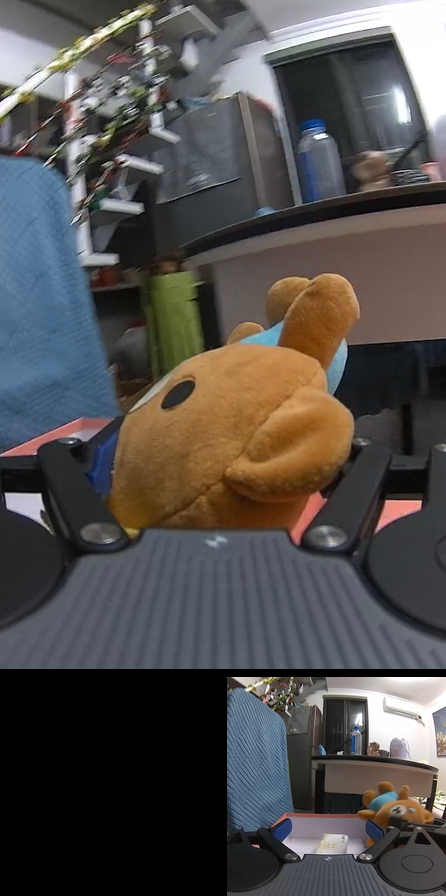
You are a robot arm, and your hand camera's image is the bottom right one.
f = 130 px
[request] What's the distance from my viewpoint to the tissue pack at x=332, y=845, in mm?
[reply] ~341 mm
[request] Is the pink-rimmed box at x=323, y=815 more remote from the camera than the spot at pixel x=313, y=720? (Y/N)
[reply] N
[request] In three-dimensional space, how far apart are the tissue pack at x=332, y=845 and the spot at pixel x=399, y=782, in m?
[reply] ~0.494 m
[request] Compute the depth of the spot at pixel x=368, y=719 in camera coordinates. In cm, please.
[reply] ~226.7 cm
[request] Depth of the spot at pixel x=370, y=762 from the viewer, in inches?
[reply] ~21.3 in
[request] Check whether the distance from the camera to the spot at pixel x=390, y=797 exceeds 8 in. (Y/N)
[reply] Y
